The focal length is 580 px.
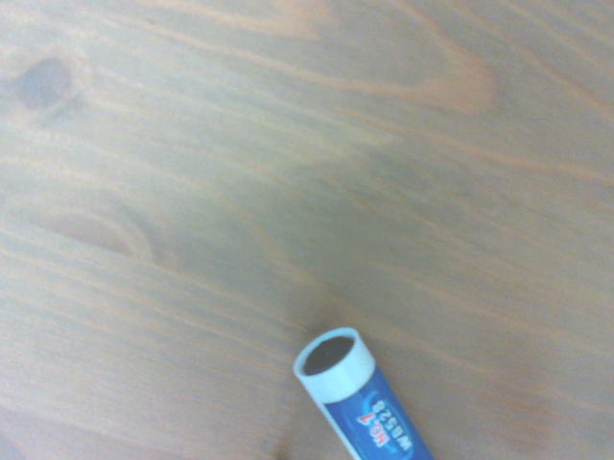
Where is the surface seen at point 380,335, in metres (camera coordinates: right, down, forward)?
(0.017, 0.026, 0.139)

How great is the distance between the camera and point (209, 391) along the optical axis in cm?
13.9

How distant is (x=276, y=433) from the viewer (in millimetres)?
143

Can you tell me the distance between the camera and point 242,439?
0.469 ft

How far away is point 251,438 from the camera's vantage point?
0.470 ft

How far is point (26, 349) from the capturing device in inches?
5.20

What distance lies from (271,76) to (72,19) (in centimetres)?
4.0

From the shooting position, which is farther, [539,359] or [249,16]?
[539,359]

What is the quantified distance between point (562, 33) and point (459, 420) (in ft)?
0.308

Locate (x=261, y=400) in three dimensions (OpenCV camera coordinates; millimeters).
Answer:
(-11, 42, 141)

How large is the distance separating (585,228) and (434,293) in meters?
0.038

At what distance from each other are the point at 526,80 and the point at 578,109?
0.045 feet

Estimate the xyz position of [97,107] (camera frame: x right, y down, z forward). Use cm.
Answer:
(-4.3, -2.4, 12.0)

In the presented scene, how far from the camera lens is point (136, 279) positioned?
13.0 cm

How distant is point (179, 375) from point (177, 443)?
18mm

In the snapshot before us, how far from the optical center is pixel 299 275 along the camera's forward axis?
133 mm

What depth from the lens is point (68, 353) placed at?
0.133 m

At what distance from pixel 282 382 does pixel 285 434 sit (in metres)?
0.014

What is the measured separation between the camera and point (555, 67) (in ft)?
0.413
